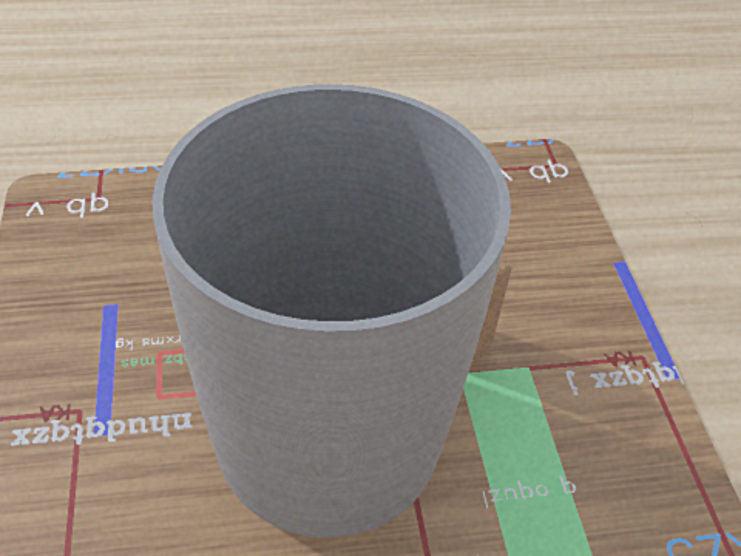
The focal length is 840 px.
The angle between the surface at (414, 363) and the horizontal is 89 degrees.
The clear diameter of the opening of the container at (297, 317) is 8.6 cm.
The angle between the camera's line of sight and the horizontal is 49 degrees.
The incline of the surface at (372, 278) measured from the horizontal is 87 degrees.
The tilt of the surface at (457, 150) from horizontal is 90 degrees.
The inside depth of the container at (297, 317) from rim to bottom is 11.3 cm.
